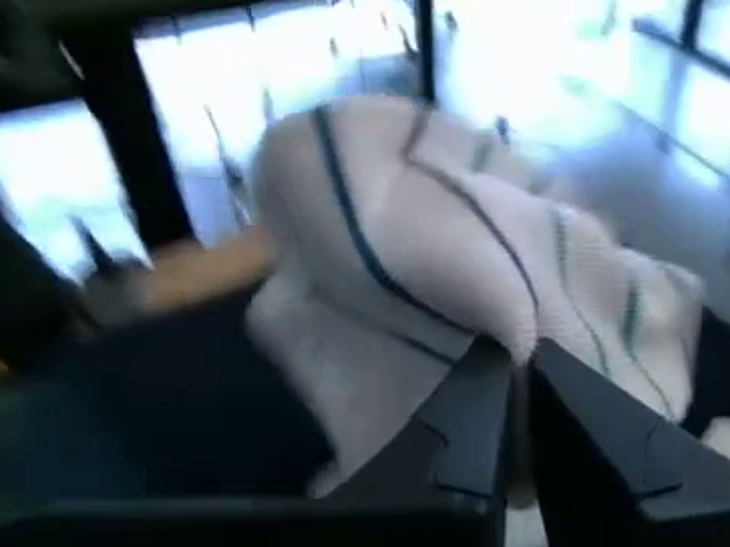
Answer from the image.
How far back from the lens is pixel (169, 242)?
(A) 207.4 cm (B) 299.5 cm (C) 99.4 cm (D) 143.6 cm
(C)
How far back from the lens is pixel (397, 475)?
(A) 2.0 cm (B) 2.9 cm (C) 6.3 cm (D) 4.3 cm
(C)
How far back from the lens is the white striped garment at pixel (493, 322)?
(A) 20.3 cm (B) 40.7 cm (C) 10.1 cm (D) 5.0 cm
(C)
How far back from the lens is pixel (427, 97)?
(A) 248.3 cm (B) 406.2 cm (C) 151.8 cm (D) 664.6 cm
(A)
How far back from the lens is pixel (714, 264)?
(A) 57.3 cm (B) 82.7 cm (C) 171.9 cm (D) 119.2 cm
(C)
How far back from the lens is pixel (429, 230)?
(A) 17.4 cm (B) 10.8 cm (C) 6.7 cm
(B)
